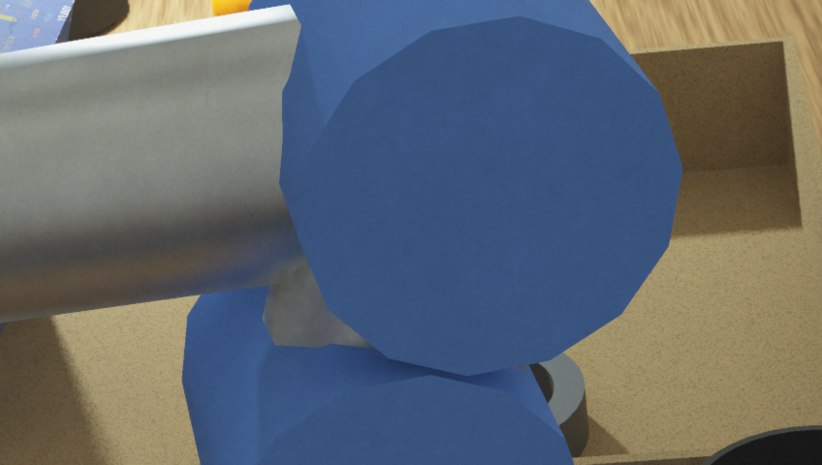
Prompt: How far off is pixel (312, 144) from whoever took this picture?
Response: 64.4 cm.

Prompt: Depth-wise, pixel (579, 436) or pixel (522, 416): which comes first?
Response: Pixel (522, 416).

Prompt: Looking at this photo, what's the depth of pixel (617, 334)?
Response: 115.6 cm.

